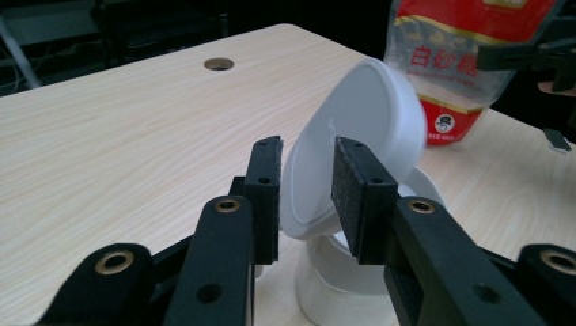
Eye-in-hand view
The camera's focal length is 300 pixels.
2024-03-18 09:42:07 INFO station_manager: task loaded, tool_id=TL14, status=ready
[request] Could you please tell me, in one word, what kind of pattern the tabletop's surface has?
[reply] Woodgrain
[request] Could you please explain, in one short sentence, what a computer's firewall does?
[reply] A firewall monitors network traffic and blocks connections that its rules don't allow.
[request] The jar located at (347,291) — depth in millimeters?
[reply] It's about 165 mm away.
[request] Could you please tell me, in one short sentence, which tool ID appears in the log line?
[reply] The tool ID in the log line is TL14.
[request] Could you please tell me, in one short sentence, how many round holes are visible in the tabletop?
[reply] There is one round hole in the tabletop.
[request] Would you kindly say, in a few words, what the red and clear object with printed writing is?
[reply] A plastic packet
